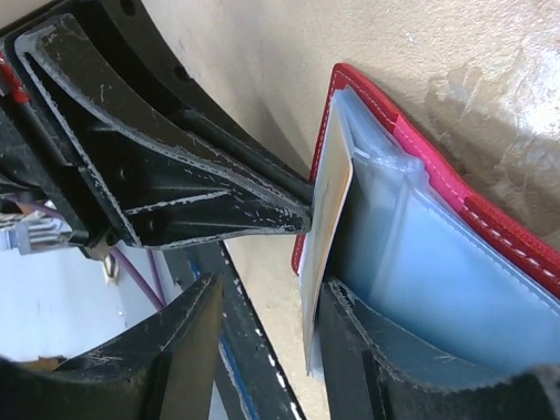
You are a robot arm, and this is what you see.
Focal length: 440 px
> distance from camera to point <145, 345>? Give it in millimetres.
82 mm
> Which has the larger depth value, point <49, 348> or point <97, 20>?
Point <49, 348>
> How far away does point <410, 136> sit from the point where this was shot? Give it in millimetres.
125 mm
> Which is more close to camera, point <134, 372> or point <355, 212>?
Point <134, 372>
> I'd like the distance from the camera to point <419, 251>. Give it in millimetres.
115 mm
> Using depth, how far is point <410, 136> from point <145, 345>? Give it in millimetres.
89 mm
